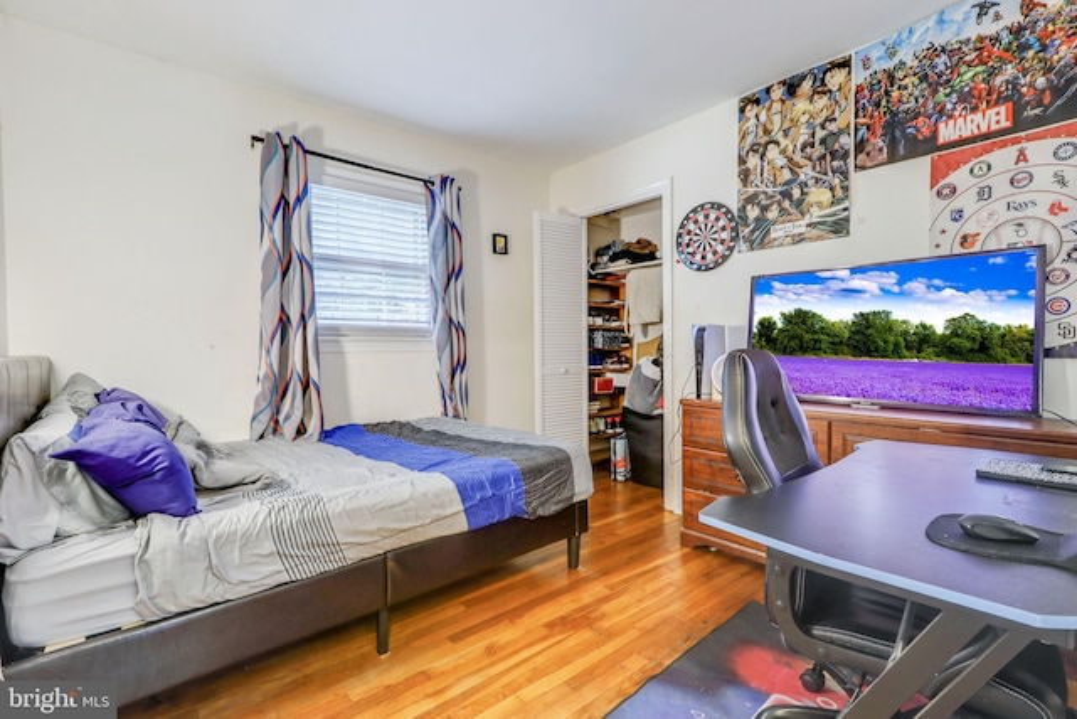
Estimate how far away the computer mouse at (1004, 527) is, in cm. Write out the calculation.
Endpoints: (958, 524), (1040, 536)
Real size ≈ 14.0 cm
Apparent size = √((1040 - 958)² + (536 - 524)²) = 83 px
Focal length ≈ 510 px
Depth = focal length · real size / apparent size = 510 · 14.0 / 83 = 86.0 cm
